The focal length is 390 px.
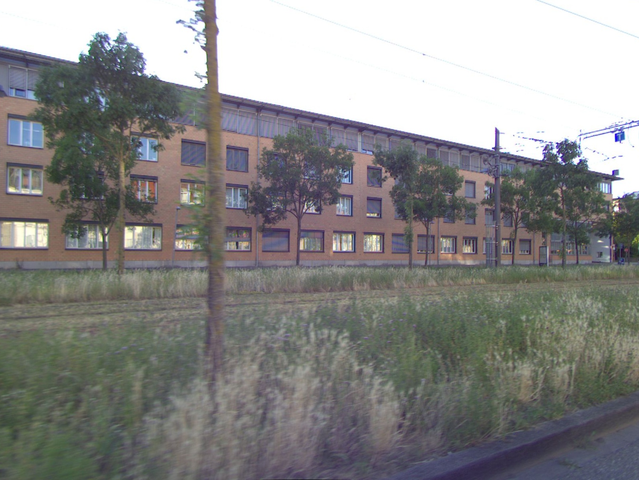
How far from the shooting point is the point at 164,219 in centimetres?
3057

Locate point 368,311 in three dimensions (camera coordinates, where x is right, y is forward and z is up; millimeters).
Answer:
(723, 5818, -1007)

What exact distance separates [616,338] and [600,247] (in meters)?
77.6

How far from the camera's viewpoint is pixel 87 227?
92.9 feet

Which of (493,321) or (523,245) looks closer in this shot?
(493,321)

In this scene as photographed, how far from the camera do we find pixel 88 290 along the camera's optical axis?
9970mm

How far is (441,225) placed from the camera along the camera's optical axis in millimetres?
46874

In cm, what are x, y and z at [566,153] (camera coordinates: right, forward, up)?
(1516, 2485, 512)

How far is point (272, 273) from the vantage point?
1297cm

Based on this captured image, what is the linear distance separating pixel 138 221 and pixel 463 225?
3686 centimetres

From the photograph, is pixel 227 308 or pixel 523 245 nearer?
pixel 227 308

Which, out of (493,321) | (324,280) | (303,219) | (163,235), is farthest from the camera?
(303,219)

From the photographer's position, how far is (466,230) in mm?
49144

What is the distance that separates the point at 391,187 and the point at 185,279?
94.0ft

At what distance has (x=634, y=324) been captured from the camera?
5.48m

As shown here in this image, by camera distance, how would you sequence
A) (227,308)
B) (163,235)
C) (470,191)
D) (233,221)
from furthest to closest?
(470,191) → (233,221) → (163,235) → (227,308)

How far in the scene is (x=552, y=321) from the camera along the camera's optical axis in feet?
16.2

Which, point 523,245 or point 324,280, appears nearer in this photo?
point 324,280

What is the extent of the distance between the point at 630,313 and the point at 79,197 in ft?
86.4

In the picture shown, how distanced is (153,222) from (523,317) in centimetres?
3004

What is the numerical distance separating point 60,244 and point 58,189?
370 cm

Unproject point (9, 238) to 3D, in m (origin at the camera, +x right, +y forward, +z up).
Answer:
(-20.84, 25.67, 0.11)

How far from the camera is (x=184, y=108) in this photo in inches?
121
